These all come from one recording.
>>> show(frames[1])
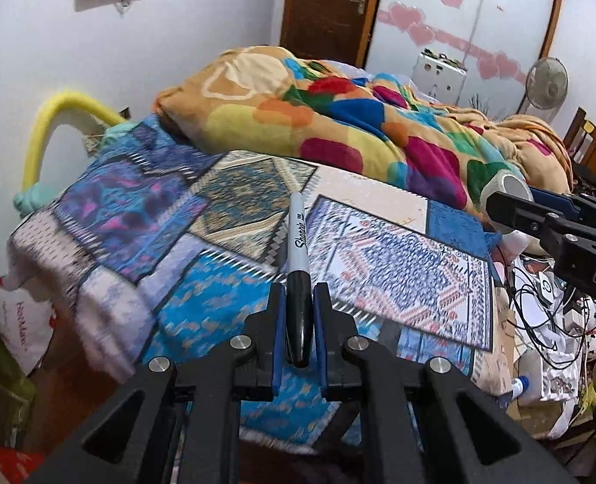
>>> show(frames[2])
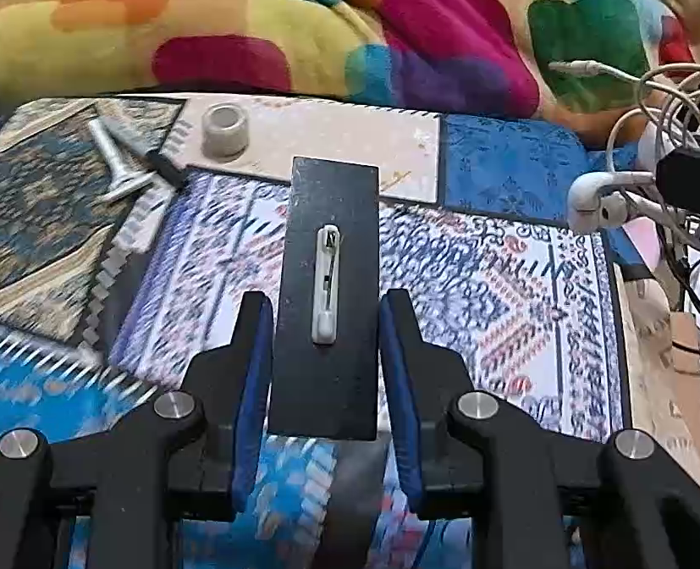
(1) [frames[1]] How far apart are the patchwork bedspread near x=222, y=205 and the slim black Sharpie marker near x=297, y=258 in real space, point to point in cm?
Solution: 29.9
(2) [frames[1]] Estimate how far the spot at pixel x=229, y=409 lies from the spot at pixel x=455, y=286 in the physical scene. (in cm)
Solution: 38.4
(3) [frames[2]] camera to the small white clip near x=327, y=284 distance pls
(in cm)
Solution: 12.5
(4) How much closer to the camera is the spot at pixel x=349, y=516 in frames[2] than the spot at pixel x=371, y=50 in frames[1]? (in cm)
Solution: 135.5
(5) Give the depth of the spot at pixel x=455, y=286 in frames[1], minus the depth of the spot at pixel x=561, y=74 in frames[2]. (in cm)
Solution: -12.1
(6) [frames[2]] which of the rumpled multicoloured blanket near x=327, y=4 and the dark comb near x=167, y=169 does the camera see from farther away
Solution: rumpled multicoloured blanket
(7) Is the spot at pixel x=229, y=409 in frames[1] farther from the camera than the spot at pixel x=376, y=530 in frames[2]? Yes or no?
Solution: No
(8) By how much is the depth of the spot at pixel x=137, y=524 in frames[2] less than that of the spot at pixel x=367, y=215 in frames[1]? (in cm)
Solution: 35.9
